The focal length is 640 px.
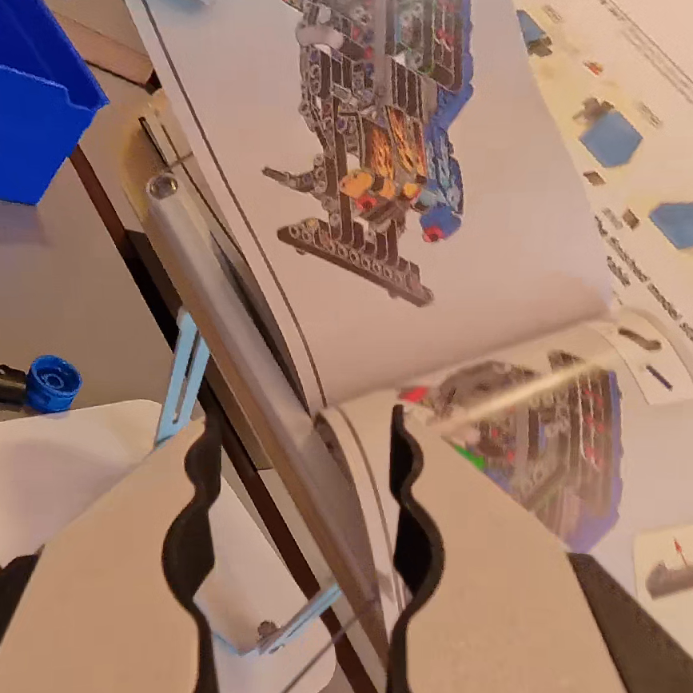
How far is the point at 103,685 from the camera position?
0.064 m

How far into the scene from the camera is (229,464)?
45.6 cm

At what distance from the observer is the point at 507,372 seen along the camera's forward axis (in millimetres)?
214

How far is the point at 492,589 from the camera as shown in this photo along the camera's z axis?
0.083m

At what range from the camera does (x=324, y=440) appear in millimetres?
218
